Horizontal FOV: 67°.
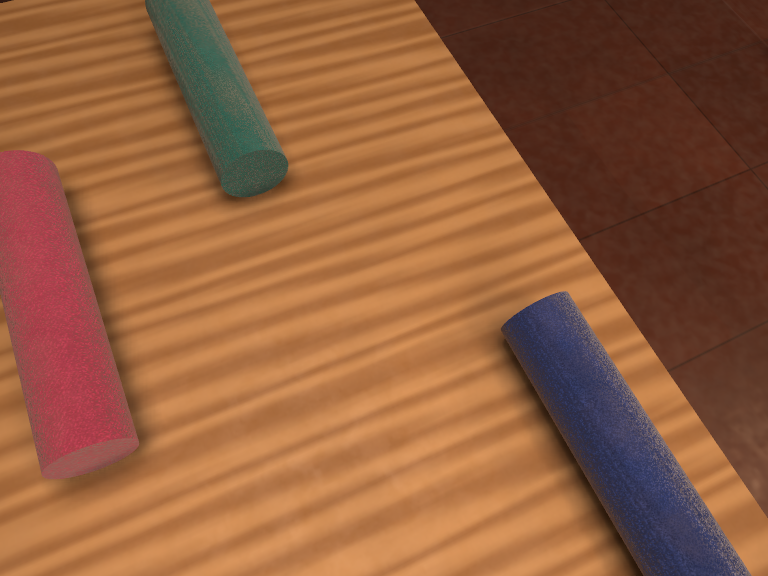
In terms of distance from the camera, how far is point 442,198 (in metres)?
1.076

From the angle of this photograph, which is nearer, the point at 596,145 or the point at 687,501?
the point at 687,501

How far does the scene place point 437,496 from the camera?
0.853 meters

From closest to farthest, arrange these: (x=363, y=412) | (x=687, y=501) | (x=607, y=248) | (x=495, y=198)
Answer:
(x=687, y=501), (x=363, y=412), (x=495, y=198), (x=607, y=248)

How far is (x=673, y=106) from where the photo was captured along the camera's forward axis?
2.248 m

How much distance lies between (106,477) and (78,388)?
152mm

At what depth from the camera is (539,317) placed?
86.1 cm

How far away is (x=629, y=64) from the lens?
232.9 centimetres

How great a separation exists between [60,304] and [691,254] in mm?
1883

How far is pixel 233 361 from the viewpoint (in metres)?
0.918

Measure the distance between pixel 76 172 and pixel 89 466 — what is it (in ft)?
1.744

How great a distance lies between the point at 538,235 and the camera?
1057mm

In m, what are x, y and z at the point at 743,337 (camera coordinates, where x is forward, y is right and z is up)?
(1.847, 1.136, -0.156)

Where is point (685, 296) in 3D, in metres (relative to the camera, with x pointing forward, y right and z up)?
(1.895, 0.978, -0.028)

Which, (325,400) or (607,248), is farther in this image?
(607,248)

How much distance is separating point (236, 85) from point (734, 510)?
1.045 metres

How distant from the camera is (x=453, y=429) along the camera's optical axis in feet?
2.940

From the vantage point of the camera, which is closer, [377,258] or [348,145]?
[377,258]

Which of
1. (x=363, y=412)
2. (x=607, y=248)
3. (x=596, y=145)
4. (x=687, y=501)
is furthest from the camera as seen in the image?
(x=596, y=145)

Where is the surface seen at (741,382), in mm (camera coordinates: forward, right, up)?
(1781, 1089, -288)

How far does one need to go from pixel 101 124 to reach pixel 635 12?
7.428 feet

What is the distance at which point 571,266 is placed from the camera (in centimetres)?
103.4

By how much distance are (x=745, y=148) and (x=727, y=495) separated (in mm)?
1755
